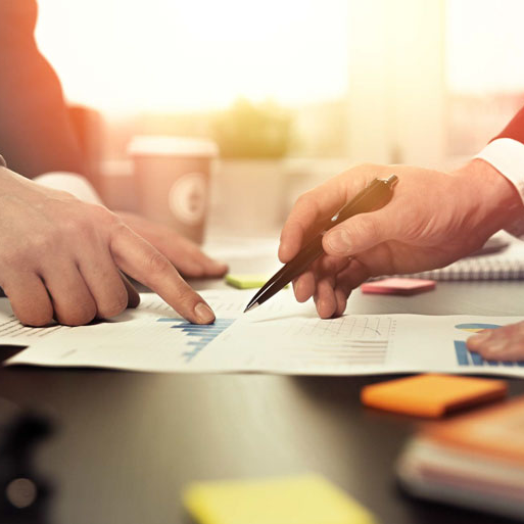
Prompt: I'm trying to figure out if the pen at <316, 244> or the spiral notebook at <508, 264> is closer to the camera. Which?
Response: That would be the pen.

Prompt: length the sticky note at <431, 393> please
I need it in millimetres.
Response: Best guess, 69 mm.

Prompt: What is the longest dimension of the paper coffee cup (millimetres)?
Response: Maybe 118 mm.

Prompt: Which of the paper coffee cup or the sticky note at <431, 393> is the shorter distance from the camera?
Response: The sticky note, it seems.

Prompt: How long is the pen at <316, 244> at its longest point (millimetres)?
Response: Roughly 134 mm at its longest.

Prompt: Looking at the picture, what's the actual width of the paper coffee cup (millimetres)?
Response: roughly 83 mm

Prompt: Checking: how far is the paper coffee cup at <174, 181> from the pen at <316, 244> (millimetres)?
Response: They're about 468 mm apart.

